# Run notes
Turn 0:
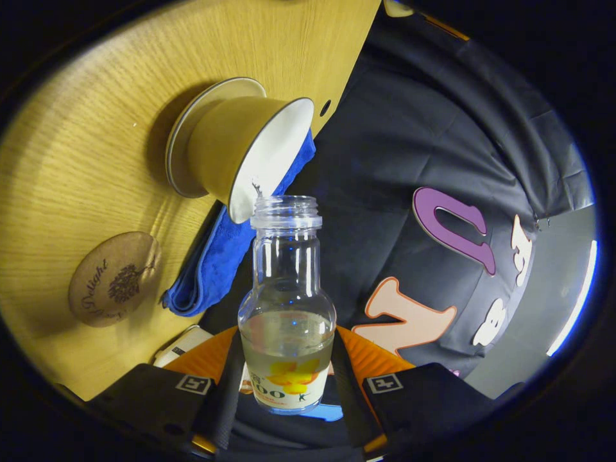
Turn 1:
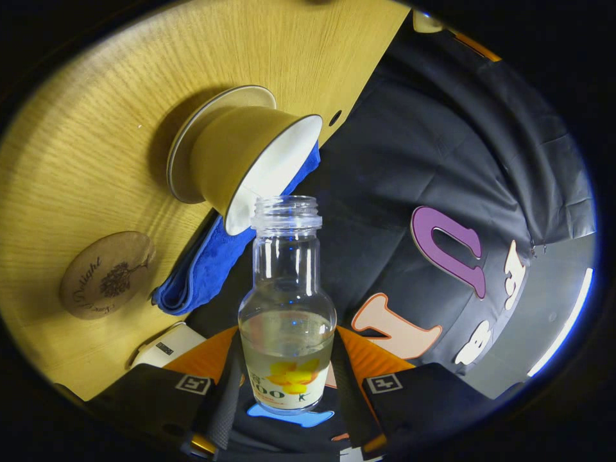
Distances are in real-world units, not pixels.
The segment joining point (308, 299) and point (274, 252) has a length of 3.3 cm.
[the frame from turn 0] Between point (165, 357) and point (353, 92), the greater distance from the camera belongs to point (353, 92).
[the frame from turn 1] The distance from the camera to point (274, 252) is 9.8 cm.
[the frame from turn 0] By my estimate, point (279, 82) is 17.0 cm from the camera.
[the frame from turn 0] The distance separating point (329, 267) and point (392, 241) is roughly 18.5 cm.
